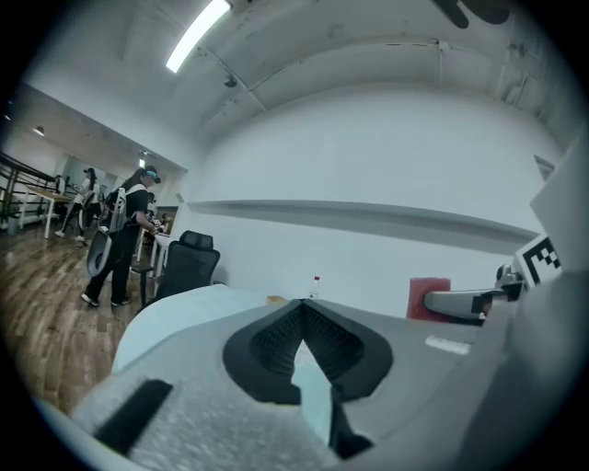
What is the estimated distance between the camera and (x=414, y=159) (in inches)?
27.85

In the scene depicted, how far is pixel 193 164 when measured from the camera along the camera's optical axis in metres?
2.39

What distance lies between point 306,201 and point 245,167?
3.320 feet

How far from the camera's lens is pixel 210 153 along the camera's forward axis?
2.40m

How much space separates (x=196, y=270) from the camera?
46.46 inches

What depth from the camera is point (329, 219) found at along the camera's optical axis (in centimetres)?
108.2

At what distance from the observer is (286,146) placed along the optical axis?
50.84 inches

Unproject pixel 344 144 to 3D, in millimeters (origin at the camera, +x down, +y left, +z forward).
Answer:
(-734, -396, 985)

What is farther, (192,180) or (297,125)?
(192,180)

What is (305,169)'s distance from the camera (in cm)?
110.0

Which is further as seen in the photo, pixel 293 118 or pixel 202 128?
pixel 202 128

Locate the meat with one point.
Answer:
(418, 305)

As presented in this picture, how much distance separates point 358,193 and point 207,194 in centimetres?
205.5

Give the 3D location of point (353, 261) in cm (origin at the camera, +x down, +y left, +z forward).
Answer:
(19.1, -40.5, 92.4)

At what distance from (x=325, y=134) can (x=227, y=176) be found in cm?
134.1

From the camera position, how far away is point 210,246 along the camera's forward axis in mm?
1327

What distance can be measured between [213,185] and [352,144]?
1885 mm

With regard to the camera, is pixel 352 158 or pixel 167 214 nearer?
pixel 352 158
